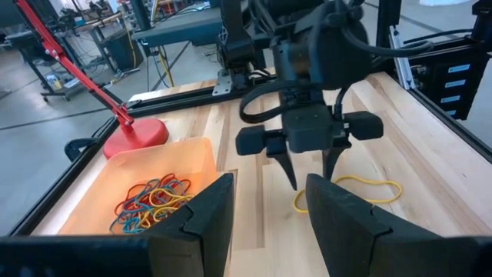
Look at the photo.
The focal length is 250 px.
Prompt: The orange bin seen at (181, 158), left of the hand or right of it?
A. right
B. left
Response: B

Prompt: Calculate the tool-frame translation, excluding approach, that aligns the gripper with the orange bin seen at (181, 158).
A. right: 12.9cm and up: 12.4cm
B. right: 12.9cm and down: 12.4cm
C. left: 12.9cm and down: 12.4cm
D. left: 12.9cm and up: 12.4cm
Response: C

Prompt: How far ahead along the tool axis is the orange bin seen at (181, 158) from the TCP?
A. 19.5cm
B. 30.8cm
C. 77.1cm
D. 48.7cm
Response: B

